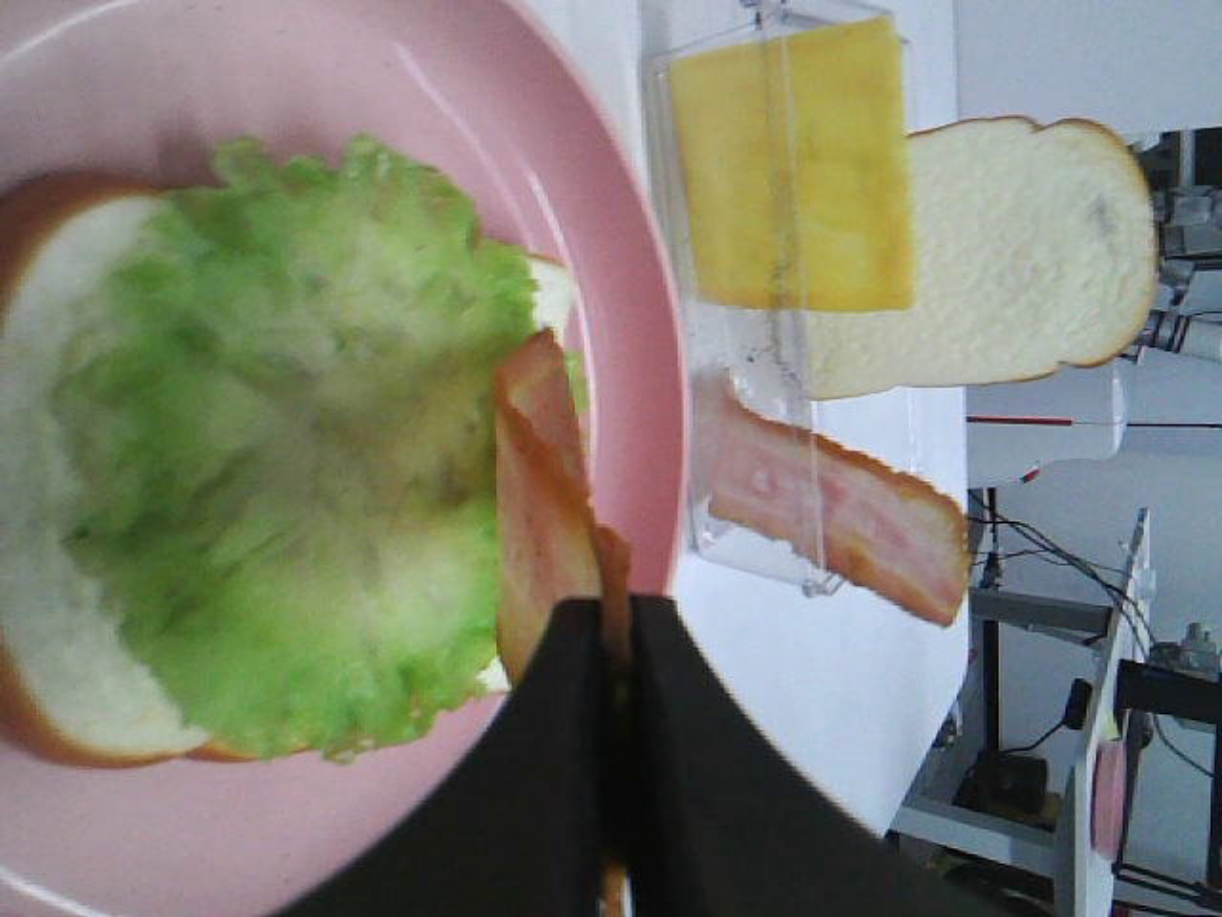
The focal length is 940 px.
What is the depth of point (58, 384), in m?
0.134
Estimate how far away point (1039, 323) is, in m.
0.368
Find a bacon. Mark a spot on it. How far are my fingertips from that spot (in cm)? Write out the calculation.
Where the fingertips would meet: at (606, 664), depth ~ 12.1 cm
Bacon: at (892, 533), depth ~ 28.6 cm
Forward = object depth - fingertip depth = 28.6 - 12.1 = 16.5 cm
Right of the fingertips ~ 8.6 cm
Down from the fingertips ~ 0.4 cm
Distance = sqrt(forward**2 + right**2 + down**2) = sqrt(16.5**2 + 8.6**2 + 0.4**2) = 18.6 cm
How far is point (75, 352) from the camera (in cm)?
13.6
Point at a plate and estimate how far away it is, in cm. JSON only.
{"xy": [128, 86], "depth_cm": 15.9}
